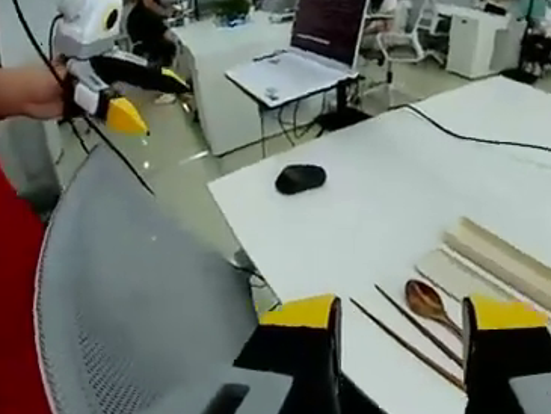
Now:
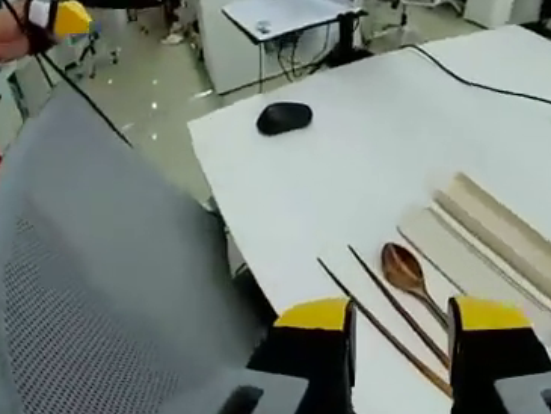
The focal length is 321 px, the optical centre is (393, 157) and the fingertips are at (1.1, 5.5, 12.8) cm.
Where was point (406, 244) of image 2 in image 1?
[424, 279]
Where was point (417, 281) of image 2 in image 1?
[438, 309]
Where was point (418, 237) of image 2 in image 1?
[434, 273]
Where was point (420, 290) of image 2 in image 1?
[441, 316]
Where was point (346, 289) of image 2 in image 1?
[375, 319]
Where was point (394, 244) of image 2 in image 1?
[415, 280]
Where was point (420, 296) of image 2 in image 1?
[442, 321]
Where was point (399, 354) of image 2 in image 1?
[428, 367]
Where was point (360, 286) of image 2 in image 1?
[387, 316]
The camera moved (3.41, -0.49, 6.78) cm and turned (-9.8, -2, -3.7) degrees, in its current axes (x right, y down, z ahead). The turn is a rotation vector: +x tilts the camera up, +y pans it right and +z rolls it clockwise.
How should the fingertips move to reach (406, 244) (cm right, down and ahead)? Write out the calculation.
In image 1: (424, 279)
Lens distortion: small
Corrected for the turn = (424, 279) rotated by (9.8, 2, 3.7) degrees = (428, 222)
Parallax in x = 428 - 406 = 22 px
Pixels from centre = 428 - 393 = 35 px
Depth = (focal length * move right - pixels from centre * move ahead) / parallax = (321 * 3.41 - 35 * 6.78) / 22 = (1094.61 - 237.3) / 22 = 857.31 / 22 = 39.0 cm
Right of the camera ≈ 1.6 cm
Down from the camera ≈ 10.8 cm
Offset = (right, down, depth) - fingertips = (1.6, 10.8, 39.0) - (1.1, 5.5, 12.8) = (0.5, 5.3, 26.2) cm
Is that point where the fingertips would close? no
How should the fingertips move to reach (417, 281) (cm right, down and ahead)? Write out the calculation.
In image 1: (438, 309)
Lens distortion: too large to triangulate
Depth ≈ 33.4 cm
Right of the camera ≈ 2.6 cm
Down from the camera ≈ 13.7 cm
Offset = (right, down, depth) - fingertips = (2.6, 13.7, 33.4) - (1.1, 5.5, 12.8) = (1.5, 8.2, 20.6) cm
Is that point where the fingertips would close? no
